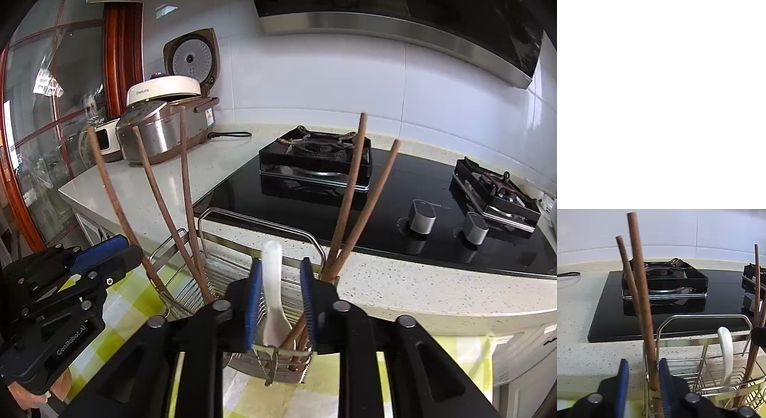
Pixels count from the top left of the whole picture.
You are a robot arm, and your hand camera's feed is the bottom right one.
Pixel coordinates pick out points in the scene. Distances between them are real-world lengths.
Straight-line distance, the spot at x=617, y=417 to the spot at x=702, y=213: 81.7 cm.
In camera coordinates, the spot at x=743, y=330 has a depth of 31.5 cm.
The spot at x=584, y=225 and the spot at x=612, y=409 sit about 74.7 cm from each other.
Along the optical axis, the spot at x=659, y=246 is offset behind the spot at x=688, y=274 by 29.7 cm.
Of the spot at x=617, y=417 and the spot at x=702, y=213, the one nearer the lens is the spot at x=617, y=417.
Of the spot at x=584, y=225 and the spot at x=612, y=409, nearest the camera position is the spot at x=612, y=409.
